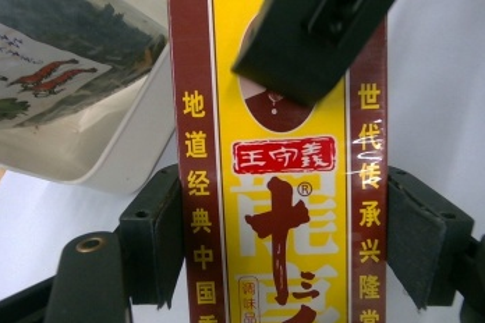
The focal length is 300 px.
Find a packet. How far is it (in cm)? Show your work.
Pixel: (283, 167)
Opposite edges: (180, 167), (386, 167)
Apparent size = 386 - 180 = 206 px
True size: about 5.2 cm
Distance from the camera = focal length * true size / apparent size = 300 * 5.2 / 206 = 7.6 cm
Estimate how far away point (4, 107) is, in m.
0.181
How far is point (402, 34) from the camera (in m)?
0.185
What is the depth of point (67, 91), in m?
0.190
